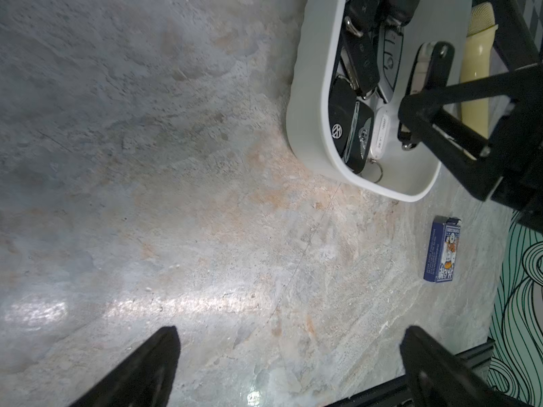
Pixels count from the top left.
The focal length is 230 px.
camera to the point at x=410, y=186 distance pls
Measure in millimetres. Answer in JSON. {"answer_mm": 217}
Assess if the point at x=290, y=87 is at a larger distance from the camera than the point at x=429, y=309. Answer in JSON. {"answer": false}
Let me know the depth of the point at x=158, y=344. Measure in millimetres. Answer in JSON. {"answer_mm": 84}
